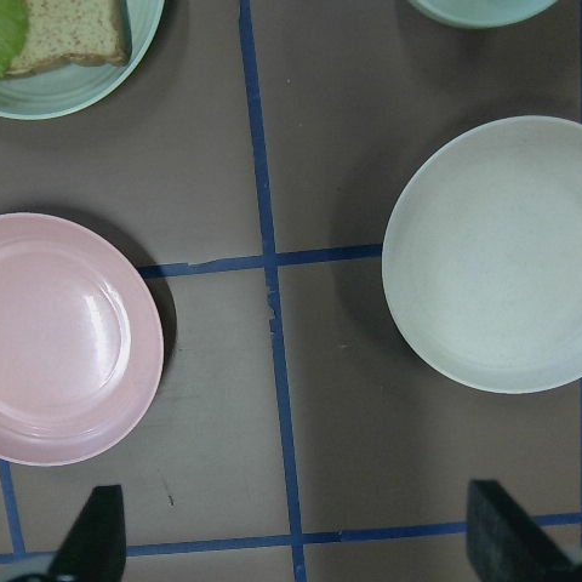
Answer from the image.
Operator: to reach the pink plate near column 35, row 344 do the jaws go right? Answer yes or no.
Robot: no
Operator: What's the remaining forward stroke to the pink plate, in centimeters? Roughly is fine. Write numbers in words.
Robot: thirty centimetres
